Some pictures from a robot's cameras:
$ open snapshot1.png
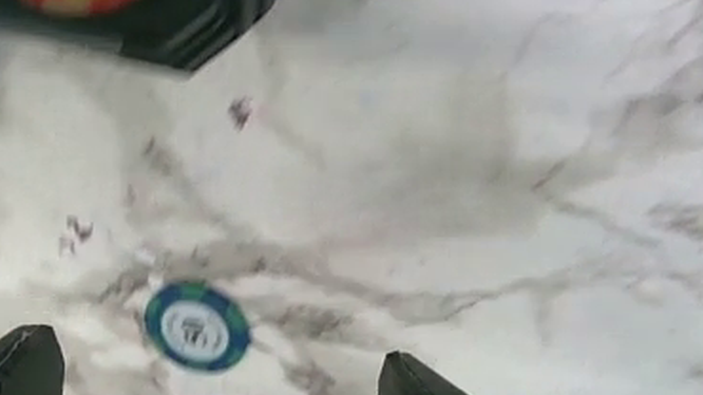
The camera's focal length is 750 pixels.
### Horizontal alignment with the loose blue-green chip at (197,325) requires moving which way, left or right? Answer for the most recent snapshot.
left

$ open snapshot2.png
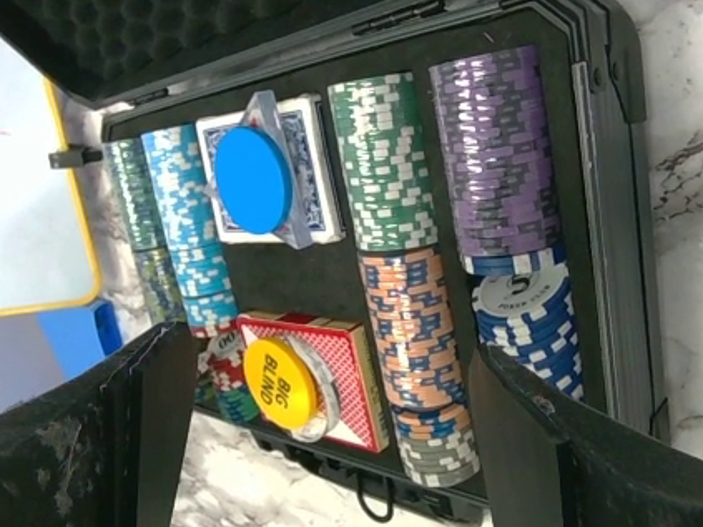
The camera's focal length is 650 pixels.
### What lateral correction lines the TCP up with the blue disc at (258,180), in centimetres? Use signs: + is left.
3.6

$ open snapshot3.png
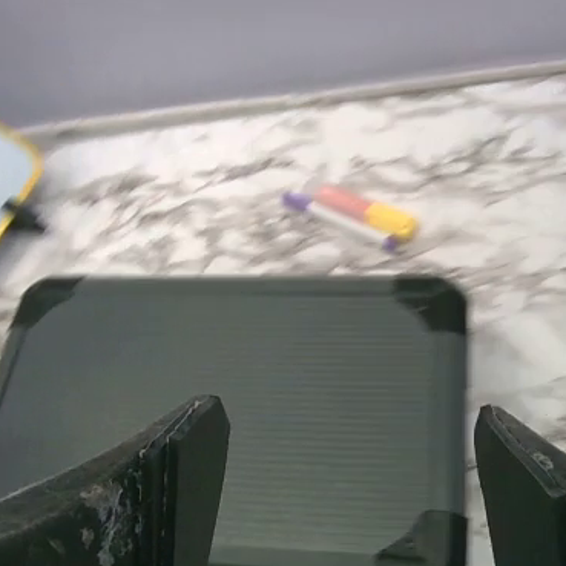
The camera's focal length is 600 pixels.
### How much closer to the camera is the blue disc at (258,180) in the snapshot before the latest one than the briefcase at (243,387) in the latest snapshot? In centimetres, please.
9.4

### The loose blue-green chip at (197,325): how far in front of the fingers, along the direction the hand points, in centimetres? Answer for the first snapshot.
8.2

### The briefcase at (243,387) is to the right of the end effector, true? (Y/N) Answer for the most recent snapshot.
N

